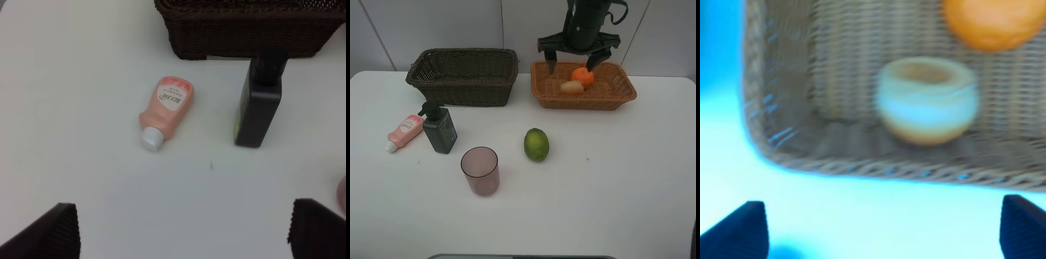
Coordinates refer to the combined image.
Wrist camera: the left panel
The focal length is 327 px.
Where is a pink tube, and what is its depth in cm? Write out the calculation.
Location: (166, 110)
Endpoints: (149, 104), (179, 122)
Span in pixels = √((179 - 149)² + (122 - 104)²) = 35 px
Real span ≈ 4.8 cm
Distance = focal length × real span / span in pixels = 327 × 4.8 / 35 = 44.8 cm
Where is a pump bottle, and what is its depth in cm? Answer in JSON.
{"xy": [258, 106], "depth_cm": 35.6}
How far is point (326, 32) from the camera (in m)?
0.486
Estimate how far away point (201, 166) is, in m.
0.416
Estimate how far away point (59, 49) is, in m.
0.530
